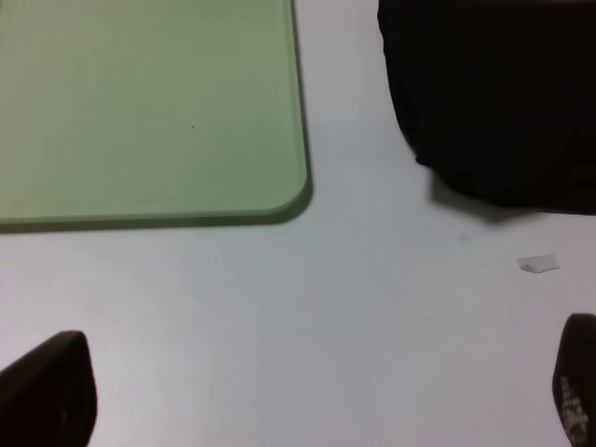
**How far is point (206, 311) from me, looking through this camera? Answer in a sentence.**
The picture puts point (206, 311) at a depth of 0.377 metres.

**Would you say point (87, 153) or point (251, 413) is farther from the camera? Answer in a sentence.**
Of point (87, 153) and point (251, 413), the one sitting further away is point (87, 153).

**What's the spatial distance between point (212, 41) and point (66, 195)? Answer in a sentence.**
Point (212, 41) and point (66, 195) sit about 0.187 metres from each other.

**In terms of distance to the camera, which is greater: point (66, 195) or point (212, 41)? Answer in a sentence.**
In terms of distance to the camera, between point (66, 195) and point (212, 41) the larger belongs to point (212, 41).

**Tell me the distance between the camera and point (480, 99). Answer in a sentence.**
Along the camera's viewing axis, point (480, 99) is 0.440 metres out.

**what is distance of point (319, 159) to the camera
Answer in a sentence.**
The depth at point (319, 159) is 0.446 metres.

